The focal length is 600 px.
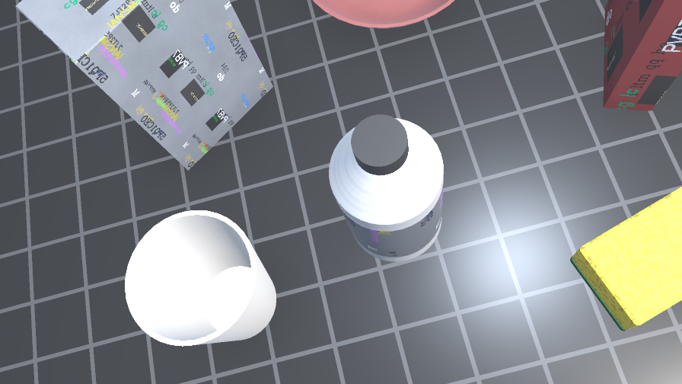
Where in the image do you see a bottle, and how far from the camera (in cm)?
(389,187), 33.2 cm

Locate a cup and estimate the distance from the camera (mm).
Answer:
(198, 282), 434 mm

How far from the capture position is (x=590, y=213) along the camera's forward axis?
1.407 ft

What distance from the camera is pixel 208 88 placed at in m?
0.437

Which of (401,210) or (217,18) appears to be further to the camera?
(217,18)

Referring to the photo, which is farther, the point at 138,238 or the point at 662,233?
the point at 138,238

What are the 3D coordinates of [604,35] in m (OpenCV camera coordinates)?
(0.206, -0.122, 0.471)

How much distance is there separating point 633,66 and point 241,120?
29.2cm

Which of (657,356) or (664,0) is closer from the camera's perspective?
(664,0)

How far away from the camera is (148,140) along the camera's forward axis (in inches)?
19.76

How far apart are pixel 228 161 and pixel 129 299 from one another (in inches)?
6.27

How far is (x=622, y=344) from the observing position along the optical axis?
1.305 feet

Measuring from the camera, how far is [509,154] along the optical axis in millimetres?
452

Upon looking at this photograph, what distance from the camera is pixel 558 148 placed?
17.64 inches

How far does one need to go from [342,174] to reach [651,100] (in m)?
0.244

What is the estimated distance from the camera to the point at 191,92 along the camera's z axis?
425 mm

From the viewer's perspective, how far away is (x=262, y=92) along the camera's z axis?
19.44 inches

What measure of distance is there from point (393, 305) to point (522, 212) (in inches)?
4.55

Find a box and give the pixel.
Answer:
(161, 63)

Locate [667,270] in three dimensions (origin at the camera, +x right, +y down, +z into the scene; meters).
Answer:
(0.204, 0.049, 0.377)
